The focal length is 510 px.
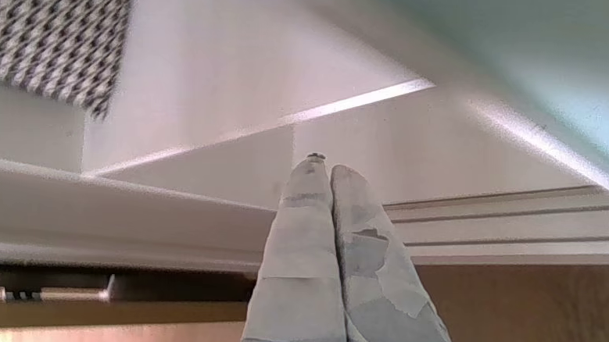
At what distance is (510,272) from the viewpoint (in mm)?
814

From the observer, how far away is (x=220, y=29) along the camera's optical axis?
538mm

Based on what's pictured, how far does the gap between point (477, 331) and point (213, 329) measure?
26.58 inches

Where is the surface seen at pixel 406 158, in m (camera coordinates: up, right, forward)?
(0.018, 0.174, 0.889)

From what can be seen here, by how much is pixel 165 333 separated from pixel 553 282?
102.0 cm

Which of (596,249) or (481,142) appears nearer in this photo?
(596,249)

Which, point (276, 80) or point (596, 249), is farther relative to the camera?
point (596, 249)

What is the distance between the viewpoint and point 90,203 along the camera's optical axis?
2.421ft

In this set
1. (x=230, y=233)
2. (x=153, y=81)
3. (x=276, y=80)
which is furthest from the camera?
(x=230, y=233)

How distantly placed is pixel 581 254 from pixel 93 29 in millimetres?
698

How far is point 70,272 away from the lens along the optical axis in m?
0.856

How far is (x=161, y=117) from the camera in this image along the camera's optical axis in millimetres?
592

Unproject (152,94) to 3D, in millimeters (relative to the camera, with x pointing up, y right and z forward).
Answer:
(91, -184, 610)

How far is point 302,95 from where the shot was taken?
0.448m

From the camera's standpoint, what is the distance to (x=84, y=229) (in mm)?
727

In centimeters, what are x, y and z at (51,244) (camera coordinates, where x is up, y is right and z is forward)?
(-10.3, -35.6, 68.3)

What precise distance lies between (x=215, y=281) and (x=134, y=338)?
1.896 ft

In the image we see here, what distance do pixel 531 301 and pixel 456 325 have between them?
5.23 inches

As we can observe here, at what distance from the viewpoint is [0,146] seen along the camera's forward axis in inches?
24.89

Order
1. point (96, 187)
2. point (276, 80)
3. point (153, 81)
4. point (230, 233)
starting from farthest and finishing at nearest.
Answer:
point (230, 233), point (96, 187), point (153, 81), point (276, 80)

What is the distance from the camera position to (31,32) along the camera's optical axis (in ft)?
1.888

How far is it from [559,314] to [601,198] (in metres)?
0.194

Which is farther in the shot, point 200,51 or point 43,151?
point 43,151
